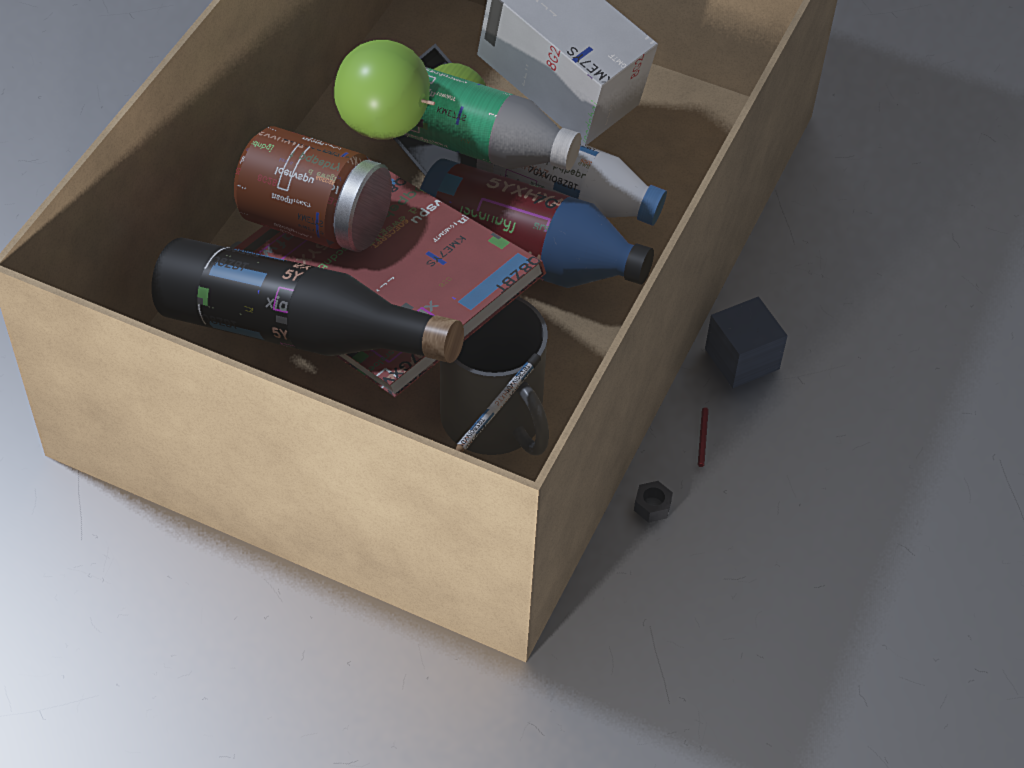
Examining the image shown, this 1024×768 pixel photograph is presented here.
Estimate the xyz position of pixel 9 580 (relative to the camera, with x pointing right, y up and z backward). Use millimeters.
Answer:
(-362, -141, -1350)

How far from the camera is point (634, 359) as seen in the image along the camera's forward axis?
4.213ft

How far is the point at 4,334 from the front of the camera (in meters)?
1.483

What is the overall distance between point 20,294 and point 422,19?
1.933 feet

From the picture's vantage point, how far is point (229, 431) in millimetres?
1261

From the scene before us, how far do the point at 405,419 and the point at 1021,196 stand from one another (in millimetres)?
573

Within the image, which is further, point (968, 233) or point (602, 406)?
point (968, 233)

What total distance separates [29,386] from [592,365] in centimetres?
43.1

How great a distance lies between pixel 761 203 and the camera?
61.57 inches

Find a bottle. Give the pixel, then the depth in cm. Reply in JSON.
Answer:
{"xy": [492, 125], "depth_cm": 142.5}

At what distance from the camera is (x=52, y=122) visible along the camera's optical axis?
1.622 metres

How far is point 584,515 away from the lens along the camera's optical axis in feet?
4.346

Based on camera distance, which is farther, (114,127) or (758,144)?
(758,144)

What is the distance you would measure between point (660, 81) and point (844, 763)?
66.2cm

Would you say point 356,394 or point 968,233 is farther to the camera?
point 968,233

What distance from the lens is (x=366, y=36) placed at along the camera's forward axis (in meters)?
1.693

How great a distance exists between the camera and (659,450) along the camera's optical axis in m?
1.434

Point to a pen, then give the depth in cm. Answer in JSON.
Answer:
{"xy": [498, 403], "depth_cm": 132.4}

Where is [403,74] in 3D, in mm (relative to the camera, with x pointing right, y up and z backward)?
(-80, 228, -1380)
